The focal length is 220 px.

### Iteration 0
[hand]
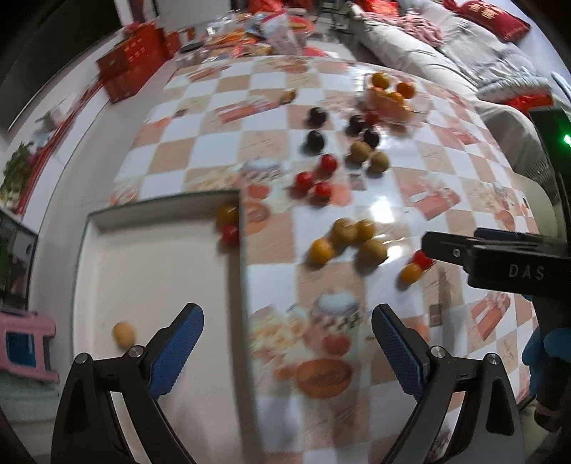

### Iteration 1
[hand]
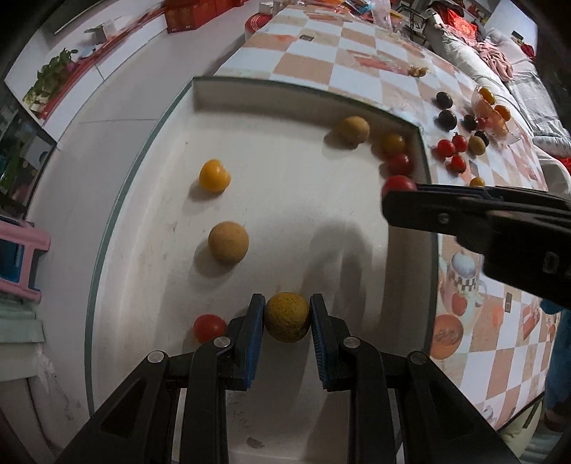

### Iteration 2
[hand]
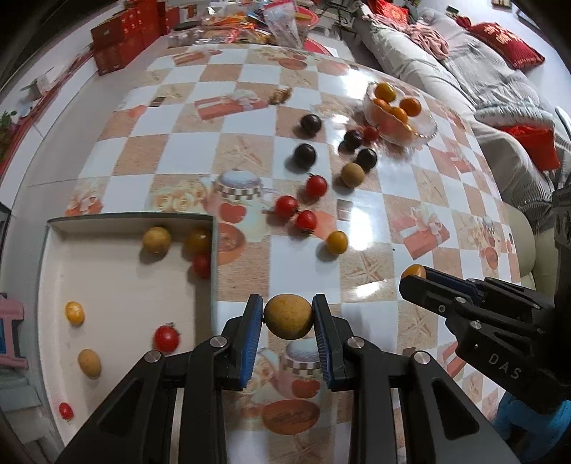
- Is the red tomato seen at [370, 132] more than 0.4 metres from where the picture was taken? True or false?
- false
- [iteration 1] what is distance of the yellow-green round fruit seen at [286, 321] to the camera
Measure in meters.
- 0.105 metres
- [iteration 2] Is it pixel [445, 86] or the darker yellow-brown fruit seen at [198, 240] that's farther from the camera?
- pixel [445, 86]
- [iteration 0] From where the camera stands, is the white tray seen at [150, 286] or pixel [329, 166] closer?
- the white tray seen at [150, 286]
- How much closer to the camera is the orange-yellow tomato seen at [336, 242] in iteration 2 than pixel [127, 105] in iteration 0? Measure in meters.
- 1.025 metres
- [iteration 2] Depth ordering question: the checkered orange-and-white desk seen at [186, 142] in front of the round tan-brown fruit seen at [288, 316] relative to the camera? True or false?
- false
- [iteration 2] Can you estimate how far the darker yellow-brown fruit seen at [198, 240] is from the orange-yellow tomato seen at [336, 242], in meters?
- 0.120 metres
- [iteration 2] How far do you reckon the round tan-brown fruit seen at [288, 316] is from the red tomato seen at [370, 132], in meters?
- 0.264 metres
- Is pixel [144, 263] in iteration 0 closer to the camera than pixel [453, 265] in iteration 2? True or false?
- true
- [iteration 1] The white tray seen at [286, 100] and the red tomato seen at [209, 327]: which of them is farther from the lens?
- the white tray
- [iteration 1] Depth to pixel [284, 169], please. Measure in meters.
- 0.161 metres
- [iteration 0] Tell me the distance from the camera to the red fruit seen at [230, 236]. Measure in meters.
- 0.202 metres
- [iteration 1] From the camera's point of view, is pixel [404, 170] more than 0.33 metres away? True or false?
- false
